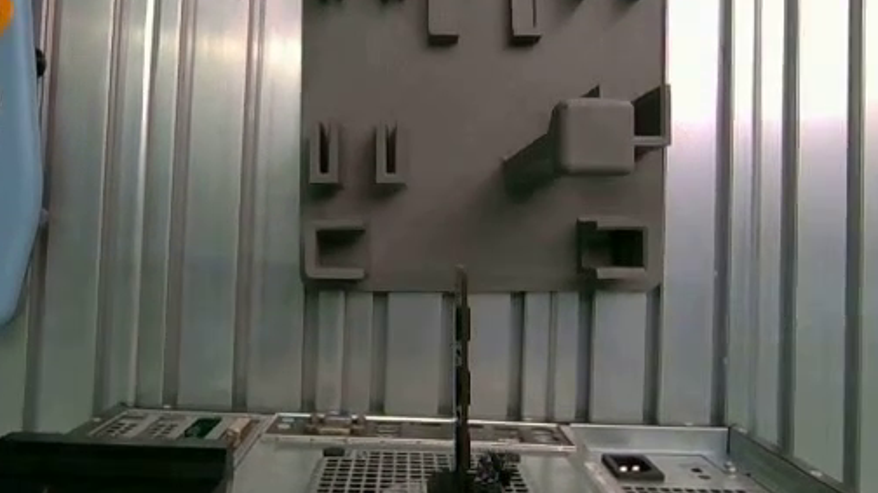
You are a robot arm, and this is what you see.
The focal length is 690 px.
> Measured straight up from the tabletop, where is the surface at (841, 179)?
It's 0.0 cm up.
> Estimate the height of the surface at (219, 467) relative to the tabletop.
It's 13.9 cm up.
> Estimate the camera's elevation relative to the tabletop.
It's 39.8 cm up.
